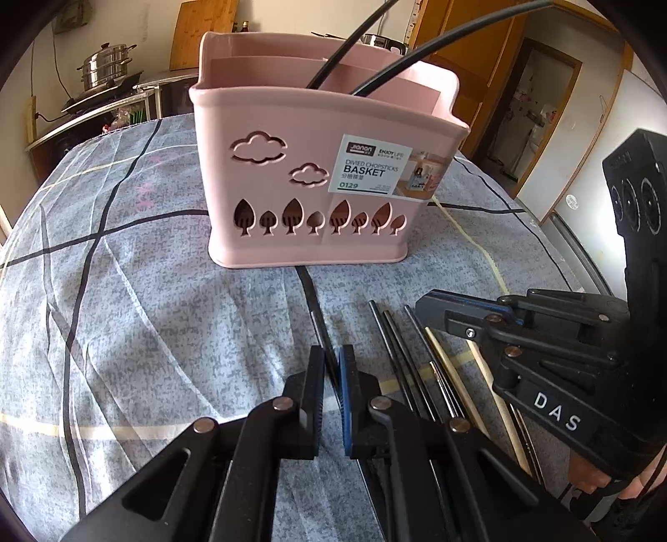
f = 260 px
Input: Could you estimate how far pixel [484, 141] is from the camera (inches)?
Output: 92.5 inches
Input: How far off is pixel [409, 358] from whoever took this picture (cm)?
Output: 13.8 centimeters
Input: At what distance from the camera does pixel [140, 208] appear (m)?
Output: 0.169 meters
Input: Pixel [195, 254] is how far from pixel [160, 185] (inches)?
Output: 4.2 inches
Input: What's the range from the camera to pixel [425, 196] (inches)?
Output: 5.7 inches
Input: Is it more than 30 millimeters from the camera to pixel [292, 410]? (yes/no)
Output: yes
